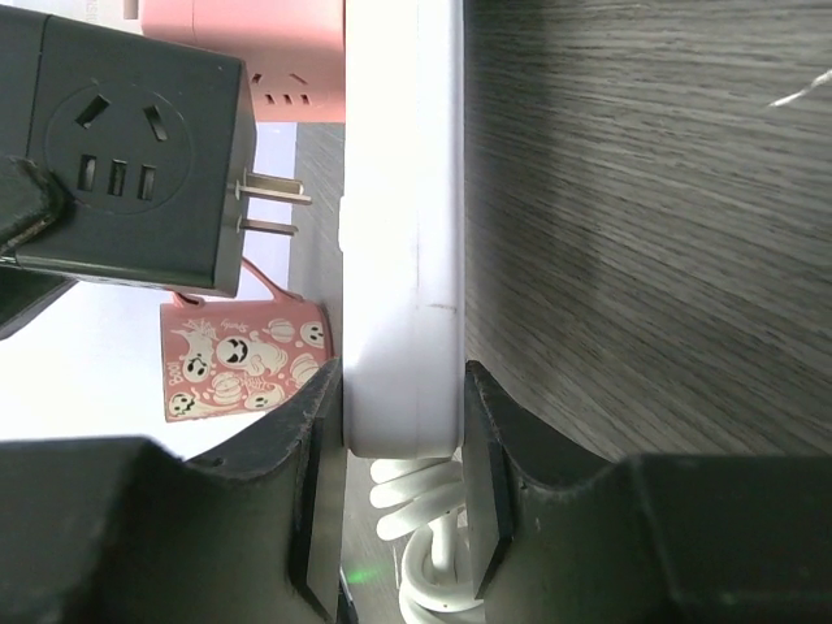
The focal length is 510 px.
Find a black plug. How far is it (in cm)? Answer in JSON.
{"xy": [139, 122], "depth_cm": 11.8}
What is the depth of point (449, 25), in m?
0.13
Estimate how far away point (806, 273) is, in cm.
9.6
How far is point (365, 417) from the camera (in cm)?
12.5
